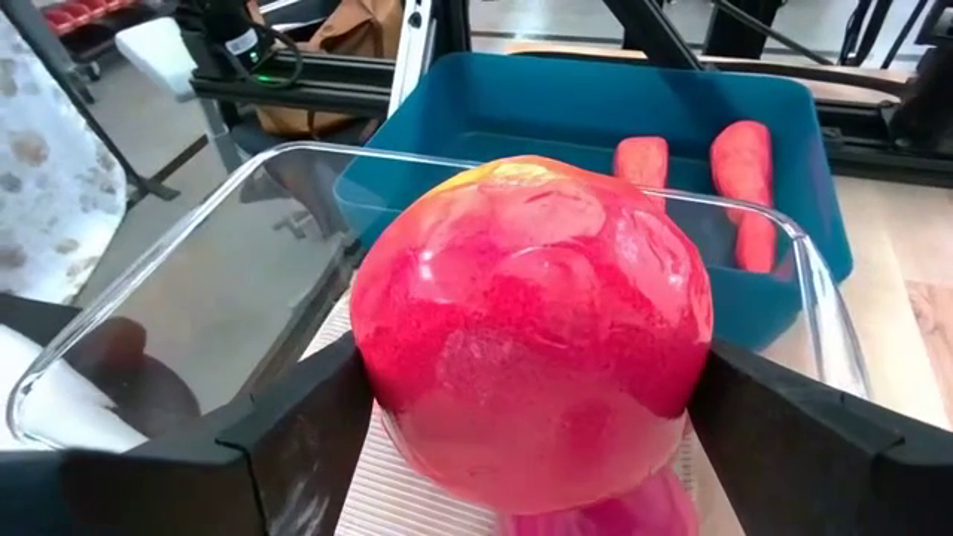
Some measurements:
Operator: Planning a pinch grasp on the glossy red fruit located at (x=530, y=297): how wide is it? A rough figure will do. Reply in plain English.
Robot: Maybe 7 cm.
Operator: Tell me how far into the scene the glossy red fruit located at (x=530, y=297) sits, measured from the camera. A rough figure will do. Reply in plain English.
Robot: About 8 cm from the camera.
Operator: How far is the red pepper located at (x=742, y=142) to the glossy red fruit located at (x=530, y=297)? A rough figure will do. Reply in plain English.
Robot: That's roughly 31 cm.
